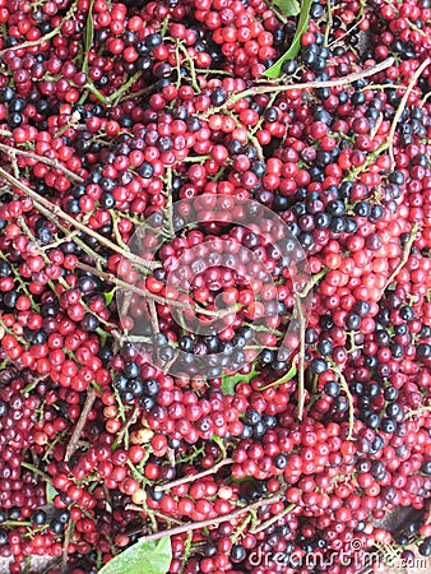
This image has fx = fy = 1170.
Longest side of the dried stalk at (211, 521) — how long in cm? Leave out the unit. 6.6
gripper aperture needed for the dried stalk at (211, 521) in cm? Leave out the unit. 0.3
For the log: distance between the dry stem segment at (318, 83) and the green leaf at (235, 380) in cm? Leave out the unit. 14.0
